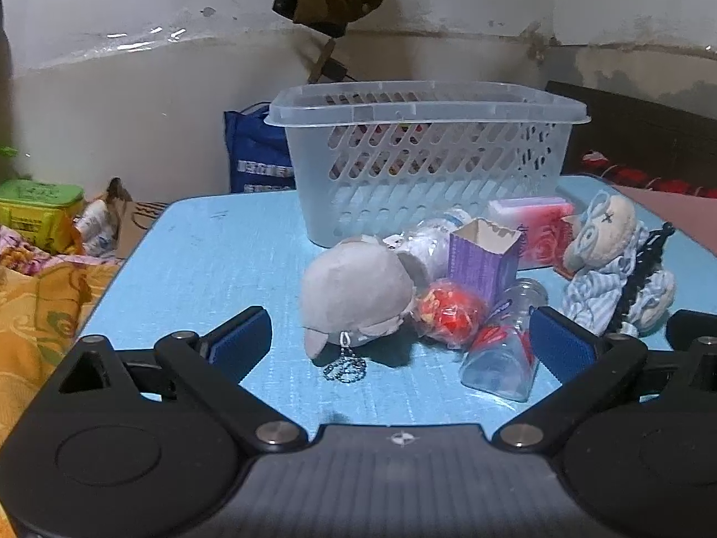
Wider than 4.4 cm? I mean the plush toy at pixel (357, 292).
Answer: yes
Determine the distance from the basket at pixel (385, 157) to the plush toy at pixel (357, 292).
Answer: That's roughly 13.0 cm.
